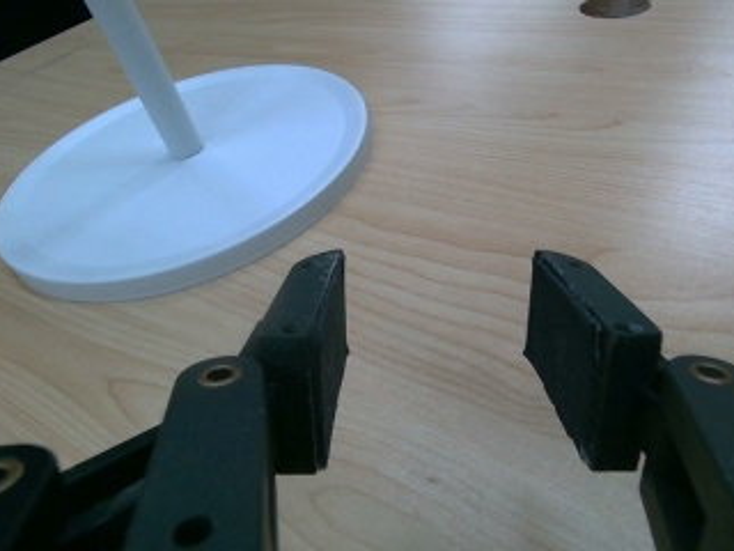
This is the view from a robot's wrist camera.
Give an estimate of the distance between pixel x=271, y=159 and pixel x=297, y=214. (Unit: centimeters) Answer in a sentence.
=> The distance of pixel x=271, y=159 from pixel x=297, y=214 is about 5.5 cm.
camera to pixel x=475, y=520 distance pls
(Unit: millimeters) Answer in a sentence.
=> The distance from the camera to pixel x=475, y=520 is 132 mm.
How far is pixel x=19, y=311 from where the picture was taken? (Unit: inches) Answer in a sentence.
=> In this image, the depth of pixel x=19, y=311 is roughly 9.4 in.
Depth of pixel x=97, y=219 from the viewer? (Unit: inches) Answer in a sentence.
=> Relative to the camera, pixel x=97, y=219 sits at a depth of 10.4 in.
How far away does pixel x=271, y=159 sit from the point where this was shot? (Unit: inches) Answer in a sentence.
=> The estimated depth of pixel x=271, y=159 from the camera is 10.6 in.
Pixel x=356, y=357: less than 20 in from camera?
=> Yes
